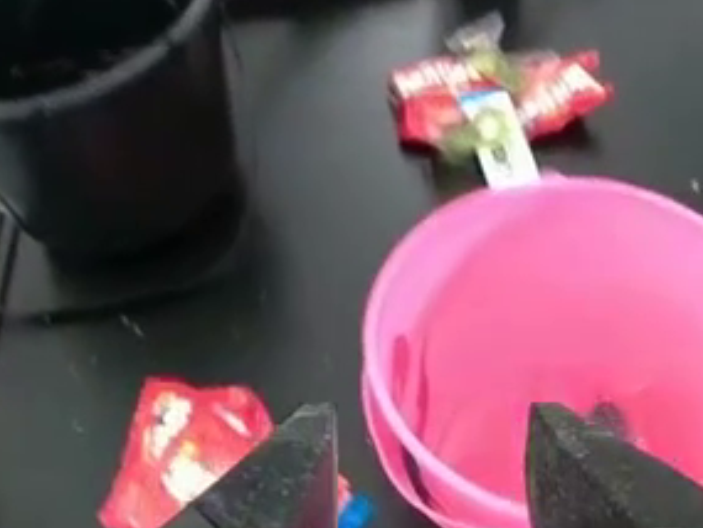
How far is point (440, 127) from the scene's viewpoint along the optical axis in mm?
503

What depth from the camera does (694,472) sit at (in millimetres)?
321

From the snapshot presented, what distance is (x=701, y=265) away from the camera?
305 mm

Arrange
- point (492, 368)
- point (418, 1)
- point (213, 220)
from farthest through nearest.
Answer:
point (418, 1) → point (213, 220) → point (492, 368)

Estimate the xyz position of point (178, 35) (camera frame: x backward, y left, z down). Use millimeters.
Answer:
(-382, 81, -107)

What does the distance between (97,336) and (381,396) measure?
0.786ft

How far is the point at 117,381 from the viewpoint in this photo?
0.428 m

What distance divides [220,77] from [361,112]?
0.472 feet

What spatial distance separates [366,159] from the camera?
20.33 inches

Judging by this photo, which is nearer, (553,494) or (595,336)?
(553,494)

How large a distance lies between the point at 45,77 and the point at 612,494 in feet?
1.665

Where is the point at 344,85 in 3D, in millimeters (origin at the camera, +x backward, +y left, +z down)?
(-568, 5, -124)

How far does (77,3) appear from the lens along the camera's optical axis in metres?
0.502

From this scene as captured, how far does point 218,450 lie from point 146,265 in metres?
0.156

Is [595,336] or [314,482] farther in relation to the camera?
[595,336]

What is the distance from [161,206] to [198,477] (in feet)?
0.521

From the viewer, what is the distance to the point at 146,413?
1.319ft

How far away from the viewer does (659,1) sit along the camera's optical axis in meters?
0.587

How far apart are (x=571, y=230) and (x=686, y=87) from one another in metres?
0.250

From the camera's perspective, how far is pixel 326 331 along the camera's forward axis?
432mm

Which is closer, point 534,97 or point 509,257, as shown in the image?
point 509,257

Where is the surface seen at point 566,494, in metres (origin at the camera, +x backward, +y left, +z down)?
(-0.088, -0.024, 0.026)

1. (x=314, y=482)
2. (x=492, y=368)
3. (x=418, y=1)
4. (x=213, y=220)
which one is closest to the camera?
(x=314, y=482)
